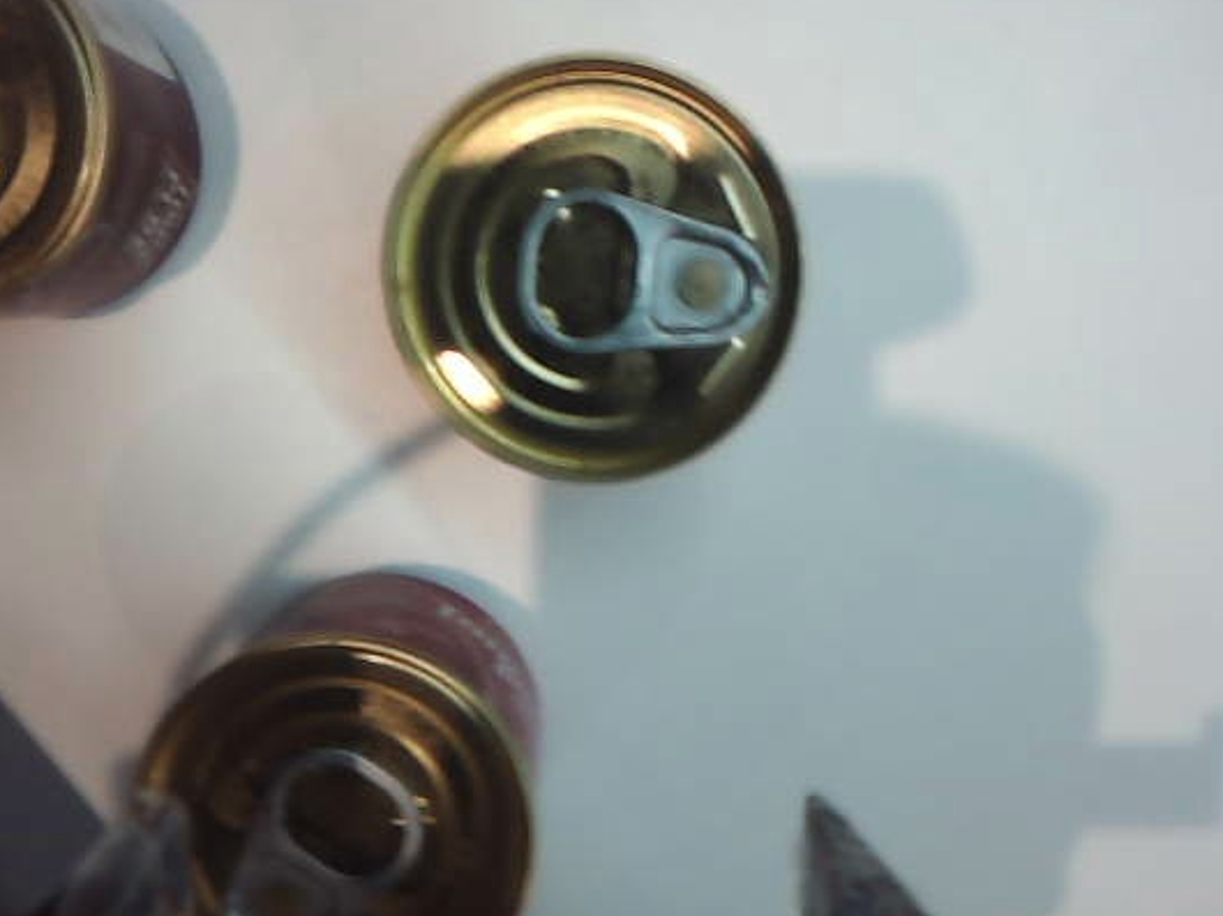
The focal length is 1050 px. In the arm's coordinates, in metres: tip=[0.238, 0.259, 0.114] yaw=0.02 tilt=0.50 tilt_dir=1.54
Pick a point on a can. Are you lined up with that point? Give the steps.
Can: pixel (21, 132)
Going straight down, the gripper lands at: (537, 597)
Offset right in the image ~ -0.065 m
Offset up in the image ~ 0.068 m
Image right, in the arm's axes = (cos(yaw), sin(yaw)) = (cos(0.02), sin(0.02)) = (1.000, 0.020)
Image up, in the arm's axes = (-sin(yaw), cos(yaw)) = (-0.020, 1.000)
Move = offset right * image right + offset up * image up = -0.065 * (1.000, 0.020) + 0.068 * (-0.020, 1.000) = (-0.066, 0.067) m
Goal = tip + move = (0.238, 0.259) + (-0.066, 0.067) = (0.172, 0.326) m
Length of the move = sqrt((-0.066)**2 + 0.067**2) = 0.094 m
Lined up (within 0.02 m)? 0.094 >= 0.02, so no
